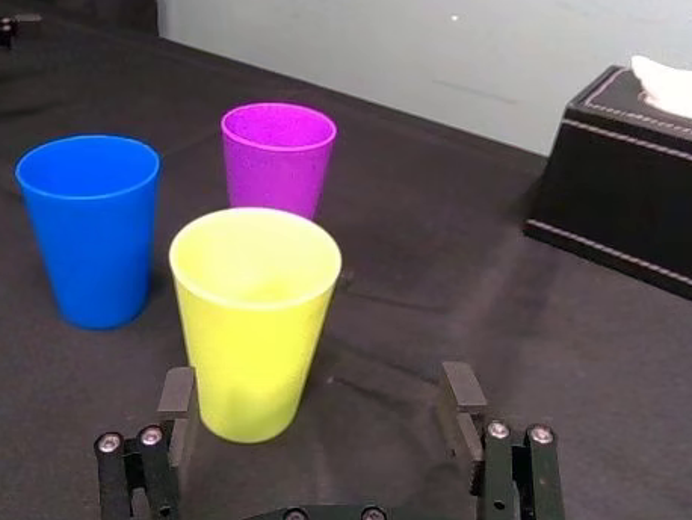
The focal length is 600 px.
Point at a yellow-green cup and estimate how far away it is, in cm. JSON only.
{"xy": [253, 321], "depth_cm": 19.9}
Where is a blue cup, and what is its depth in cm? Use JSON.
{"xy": [91, 227], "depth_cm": 25.7}
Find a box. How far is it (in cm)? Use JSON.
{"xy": [661, 210], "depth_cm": 34.8}
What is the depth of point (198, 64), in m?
0.672
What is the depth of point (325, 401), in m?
0.271
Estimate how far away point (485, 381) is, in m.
0.289
